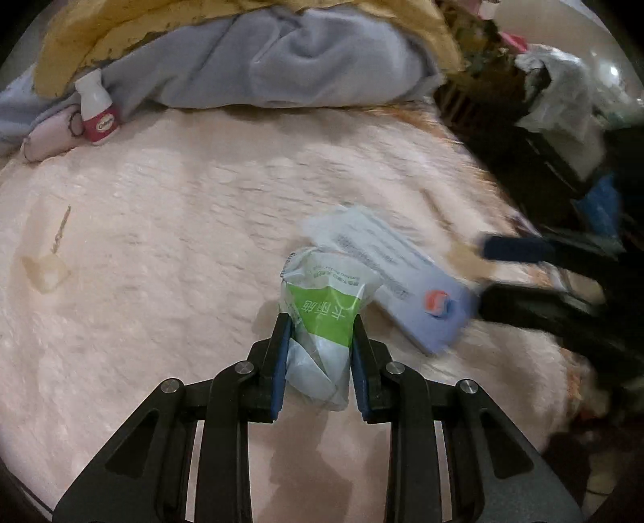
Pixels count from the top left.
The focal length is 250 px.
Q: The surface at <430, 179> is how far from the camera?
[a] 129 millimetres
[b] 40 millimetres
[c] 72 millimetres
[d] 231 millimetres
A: d
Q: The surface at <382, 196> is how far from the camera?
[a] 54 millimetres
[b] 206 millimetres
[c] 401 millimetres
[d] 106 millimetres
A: b
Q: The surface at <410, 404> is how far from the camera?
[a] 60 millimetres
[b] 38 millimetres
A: a
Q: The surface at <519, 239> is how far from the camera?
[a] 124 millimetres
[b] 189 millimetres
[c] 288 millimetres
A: a
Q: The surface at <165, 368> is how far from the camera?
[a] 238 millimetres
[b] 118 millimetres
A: b
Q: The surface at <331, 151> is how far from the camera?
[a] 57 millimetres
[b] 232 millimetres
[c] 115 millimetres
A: b
